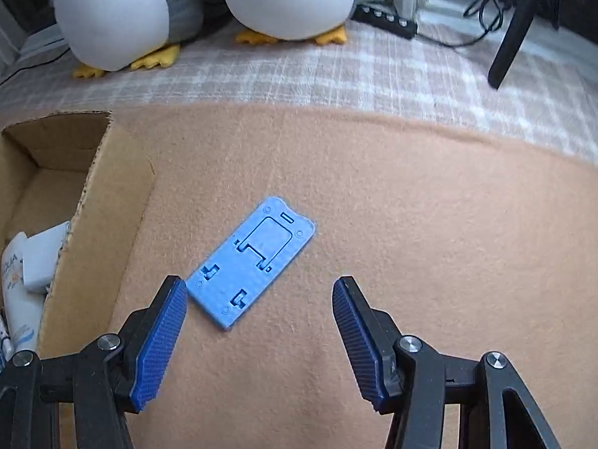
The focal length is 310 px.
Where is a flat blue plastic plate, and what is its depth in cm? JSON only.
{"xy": [254, 260], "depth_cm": 16.9}
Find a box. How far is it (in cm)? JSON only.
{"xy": [106, 215], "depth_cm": 15.7}
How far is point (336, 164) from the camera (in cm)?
19.2
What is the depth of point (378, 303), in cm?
15.1
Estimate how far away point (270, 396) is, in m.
0.139
